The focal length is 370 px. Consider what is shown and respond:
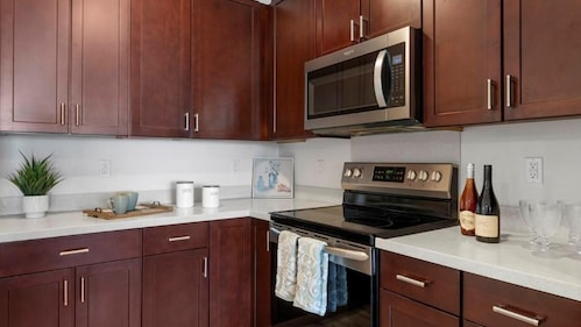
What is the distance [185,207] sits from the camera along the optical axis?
2395mm

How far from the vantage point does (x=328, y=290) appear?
1.66m

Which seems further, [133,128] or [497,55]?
[133,128]

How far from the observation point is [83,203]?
2.28 meters

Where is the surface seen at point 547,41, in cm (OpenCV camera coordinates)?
(89, -42, 126)

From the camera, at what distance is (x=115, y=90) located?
6.99 ft

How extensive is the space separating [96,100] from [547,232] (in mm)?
2233

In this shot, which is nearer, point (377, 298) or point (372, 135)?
point (377, 298)

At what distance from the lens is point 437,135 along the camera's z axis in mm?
1944

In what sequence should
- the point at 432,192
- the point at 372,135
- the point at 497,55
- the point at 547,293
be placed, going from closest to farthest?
the point at 547,293, the point at 497,55, the point at 432,192, the point at 372,135

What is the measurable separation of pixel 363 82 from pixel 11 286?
74.3 inches

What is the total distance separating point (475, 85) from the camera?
1.48 meters

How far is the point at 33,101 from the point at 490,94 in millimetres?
2150

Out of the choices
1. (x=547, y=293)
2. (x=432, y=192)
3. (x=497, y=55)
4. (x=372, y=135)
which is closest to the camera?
(x=547, y=293)

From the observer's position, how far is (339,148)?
2541 mm

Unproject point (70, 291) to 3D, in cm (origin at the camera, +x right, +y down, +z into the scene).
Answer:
(-106, 62, 176)

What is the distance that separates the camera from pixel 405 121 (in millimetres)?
1702

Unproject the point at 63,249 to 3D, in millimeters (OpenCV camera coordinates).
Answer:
(-1077, 410, 1738)

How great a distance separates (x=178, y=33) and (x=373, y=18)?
4.01ft

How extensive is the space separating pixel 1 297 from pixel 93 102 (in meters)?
1.05

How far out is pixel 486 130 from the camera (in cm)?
173

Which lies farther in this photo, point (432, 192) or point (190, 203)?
point (190, 203)

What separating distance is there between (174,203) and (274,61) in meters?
1.24
